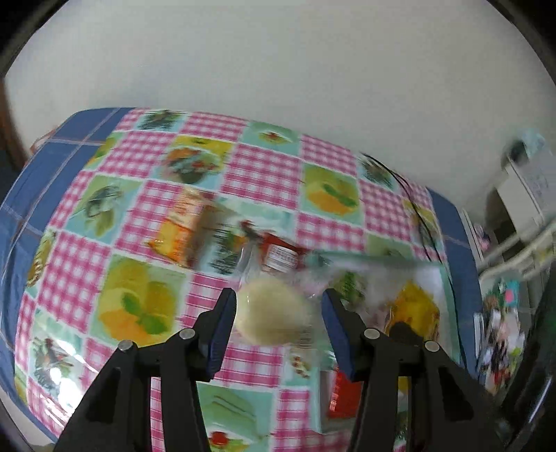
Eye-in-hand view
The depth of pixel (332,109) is 0.376 m.
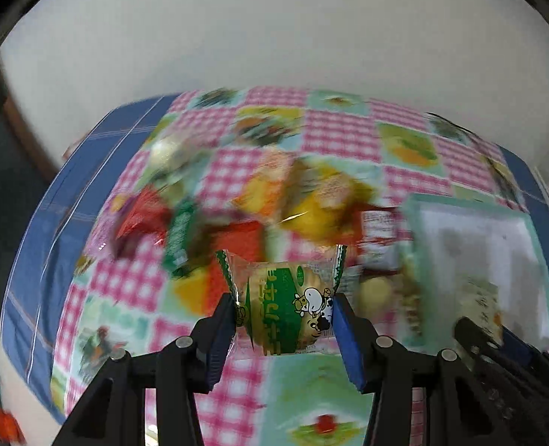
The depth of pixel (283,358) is 0.179 m.
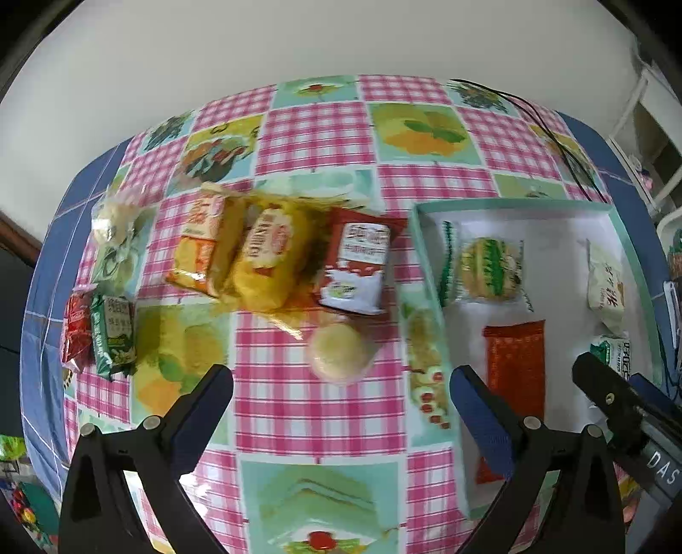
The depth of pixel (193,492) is 0.143 m.
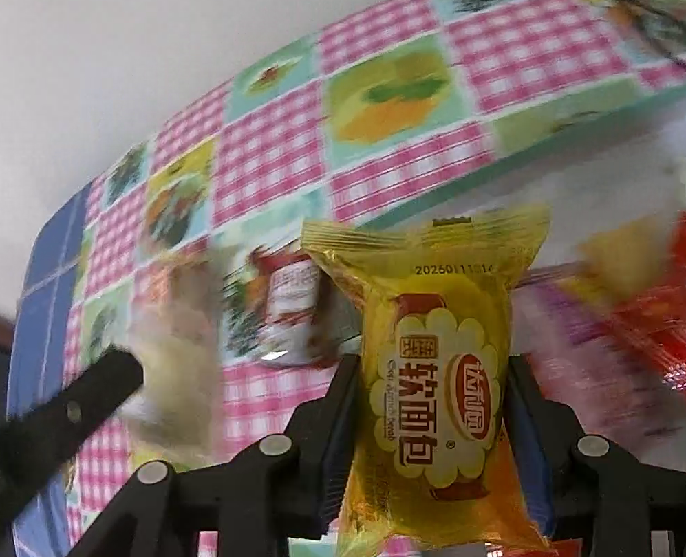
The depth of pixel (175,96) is 0.478 m.
